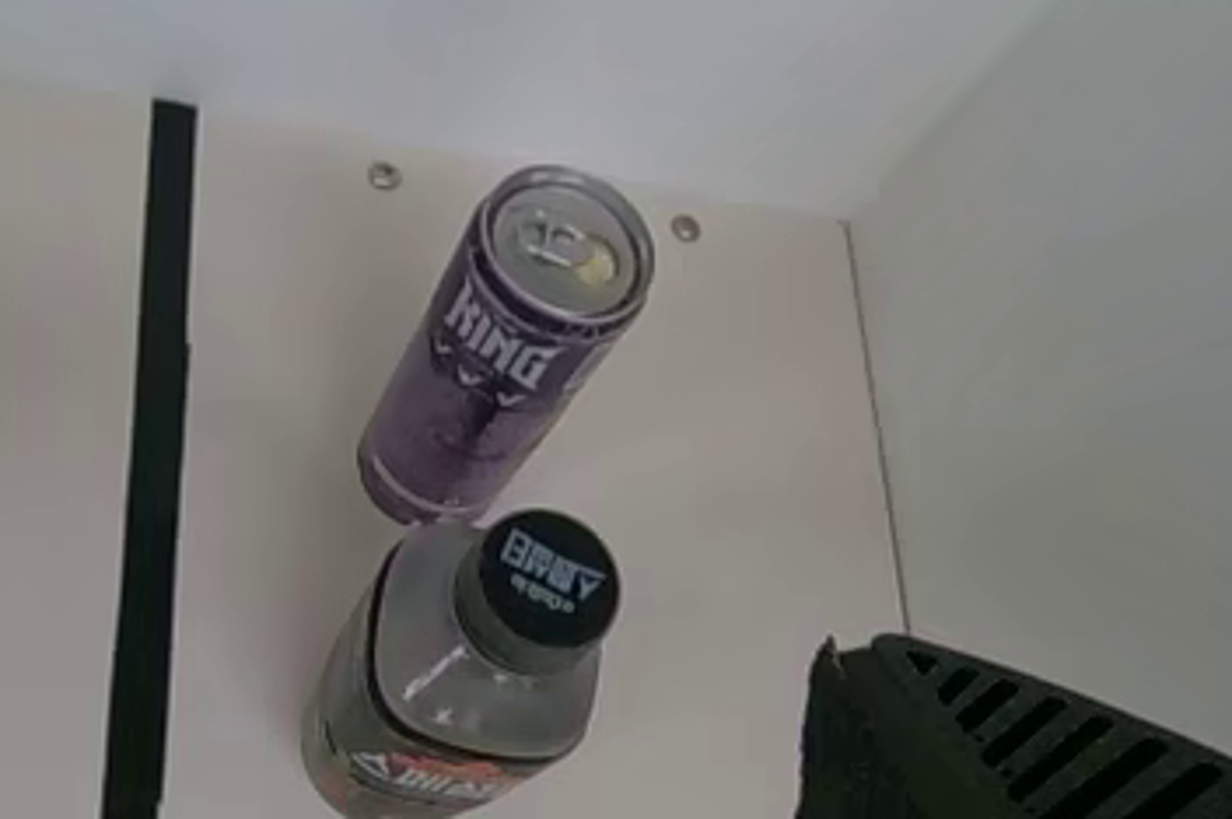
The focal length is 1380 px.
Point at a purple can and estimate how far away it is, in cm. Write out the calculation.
Position in the image: (544, 288)
Edge pixels: (427, 314), (574, 387)
Size in the image = √((574 − 427)² + (387 − 314)²) = 164 px
Real size ≈ 5.1 cm
Distance from the camera = focal length × real size ÷ size in the image = 1380 × 5.1 ÷ 164 = 42.9 cm
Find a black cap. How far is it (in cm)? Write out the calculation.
Position in the image: (544, 568)
Edge pixels: (481, 581), (617, 581)
Size in the image = 617 − 481 = 136 px
Real size ≈ 3.6 cm
Distance from the camera = focal length × real size ÷ size in the image = 1380 × 3.6 ÷ 136 = 36.5 cm
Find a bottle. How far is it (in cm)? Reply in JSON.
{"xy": [467, 663], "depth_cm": 36.0}
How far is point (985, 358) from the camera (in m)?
0.55
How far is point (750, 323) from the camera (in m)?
0.61
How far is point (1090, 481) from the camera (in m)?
0.49
